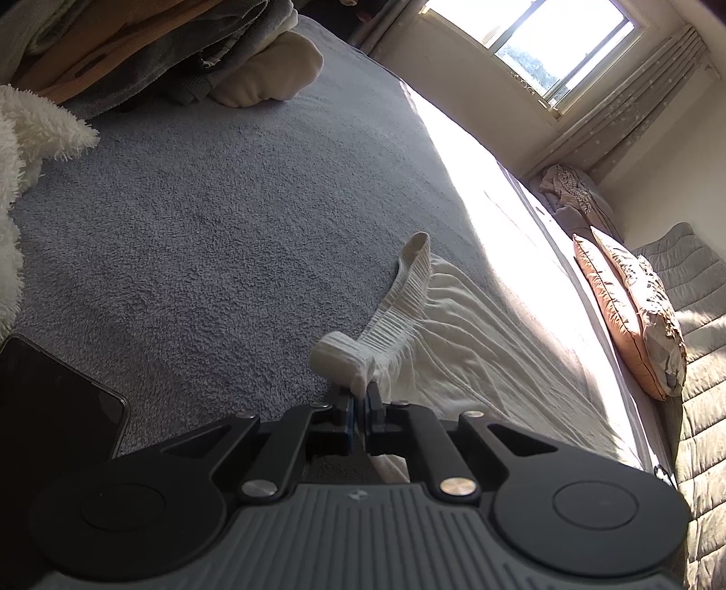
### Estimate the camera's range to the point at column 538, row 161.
2.01 meters

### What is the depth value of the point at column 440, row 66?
1.88 meters

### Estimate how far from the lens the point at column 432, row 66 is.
1.89 meters

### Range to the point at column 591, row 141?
1.77 meters

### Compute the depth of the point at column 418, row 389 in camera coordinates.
0.23 meters

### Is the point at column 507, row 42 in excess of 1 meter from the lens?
Yep

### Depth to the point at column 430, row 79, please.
1.96 meters

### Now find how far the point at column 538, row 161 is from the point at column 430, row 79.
0.97 meters

